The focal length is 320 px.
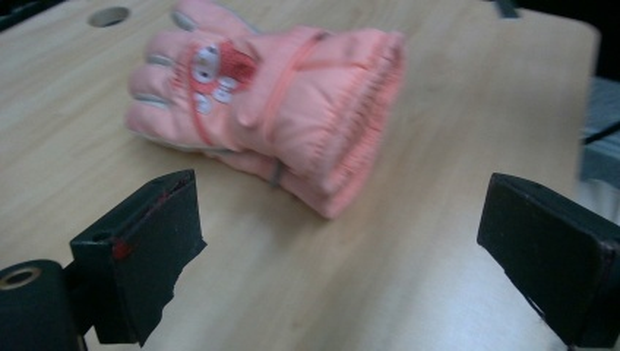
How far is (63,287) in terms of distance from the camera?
5.6 cm

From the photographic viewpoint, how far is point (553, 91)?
289mm

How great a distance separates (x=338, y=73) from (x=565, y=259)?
0.419 ft

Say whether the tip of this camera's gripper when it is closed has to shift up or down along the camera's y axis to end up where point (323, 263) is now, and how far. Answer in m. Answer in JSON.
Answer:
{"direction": "down", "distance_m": 0.048}

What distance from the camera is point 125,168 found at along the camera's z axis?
0.825ft

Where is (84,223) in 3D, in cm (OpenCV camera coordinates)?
(-16.1, 3.4, 22.4)

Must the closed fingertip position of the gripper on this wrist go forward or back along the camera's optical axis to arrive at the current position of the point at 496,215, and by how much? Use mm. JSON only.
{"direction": "back", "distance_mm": 27}

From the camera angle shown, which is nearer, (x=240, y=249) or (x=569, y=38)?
(x=240, y=249)

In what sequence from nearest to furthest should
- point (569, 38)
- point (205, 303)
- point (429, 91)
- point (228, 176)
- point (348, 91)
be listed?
point (348, 91)
point (205, 303)
point (228, 176)
point (429, 91)
point (569, 38)

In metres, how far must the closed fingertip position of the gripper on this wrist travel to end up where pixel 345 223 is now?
0.108

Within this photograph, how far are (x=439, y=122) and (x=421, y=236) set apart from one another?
11.1cm

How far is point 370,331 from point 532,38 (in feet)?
1.153

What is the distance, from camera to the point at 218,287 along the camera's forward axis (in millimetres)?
195

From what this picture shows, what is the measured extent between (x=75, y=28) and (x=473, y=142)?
0.459 m

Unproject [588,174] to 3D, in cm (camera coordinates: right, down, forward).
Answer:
(21.1, -0.1, 23.8)

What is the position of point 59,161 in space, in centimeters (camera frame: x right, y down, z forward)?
(-20.5, -1.2, 25.8)

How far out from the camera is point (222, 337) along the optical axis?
0.179 m

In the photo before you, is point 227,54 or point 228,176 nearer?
point 227,54

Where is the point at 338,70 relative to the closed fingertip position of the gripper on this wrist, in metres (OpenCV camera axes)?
(0.005, -0.062, 0.053)

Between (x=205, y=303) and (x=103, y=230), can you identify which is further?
(x=205, y=303)

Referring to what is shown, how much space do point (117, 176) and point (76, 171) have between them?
36 mm

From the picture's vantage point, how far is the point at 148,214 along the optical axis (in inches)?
2.76

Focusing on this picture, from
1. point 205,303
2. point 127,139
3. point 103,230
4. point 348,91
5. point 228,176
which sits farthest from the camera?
point 127,139

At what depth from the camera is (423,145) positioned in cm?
25.6

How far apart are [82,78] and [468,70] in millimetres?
388

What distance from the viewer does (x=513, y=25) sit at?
35.5cm

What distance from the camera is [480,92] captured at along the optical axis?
29.1 centimetres
